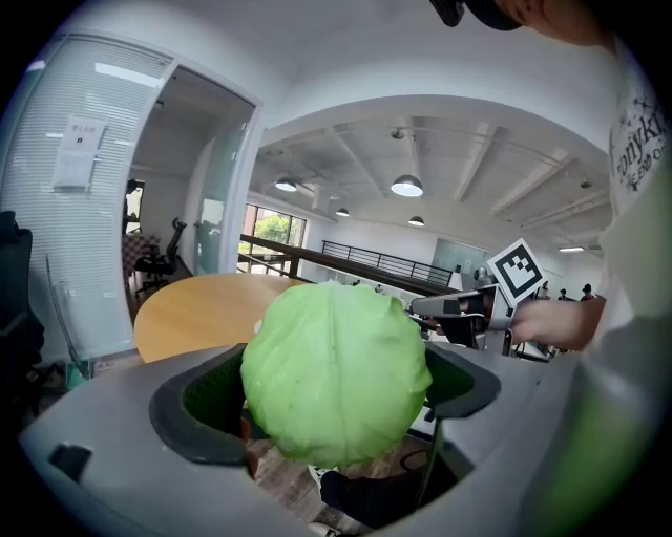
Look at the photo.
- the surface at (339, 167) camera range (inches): 175
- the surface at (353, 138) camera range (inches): 119
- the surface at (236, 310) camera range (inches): 22
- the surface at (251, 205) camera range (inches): 192
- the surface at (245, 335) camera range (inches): 17
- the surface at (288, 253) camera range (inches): 49
